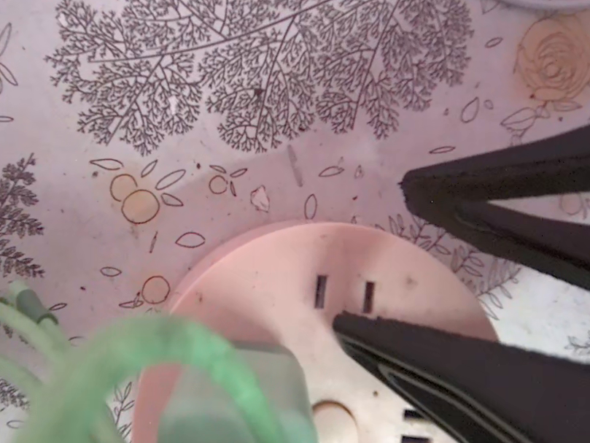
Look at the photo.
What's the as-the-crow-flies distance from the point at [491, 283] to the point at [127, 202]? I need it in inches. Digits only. 4.7
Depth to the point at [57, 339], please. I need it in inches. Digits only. 5.4
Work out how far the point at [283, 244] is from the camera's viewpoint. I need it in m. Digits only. 0.138
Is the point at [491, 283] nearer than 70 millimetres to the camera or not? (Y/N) N
